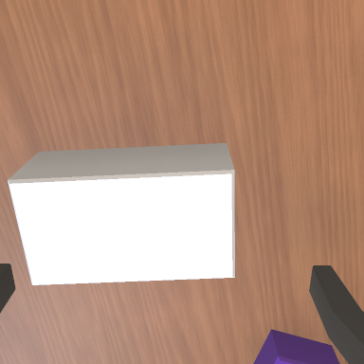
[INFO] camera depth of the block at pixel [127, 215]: 13.4 cm.
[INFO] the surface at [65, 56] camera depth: 14.6 cm.
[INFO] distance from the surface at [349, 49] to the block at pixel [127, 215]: 9.7 cm.
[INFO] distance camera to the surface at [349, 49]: 14.3 cm.
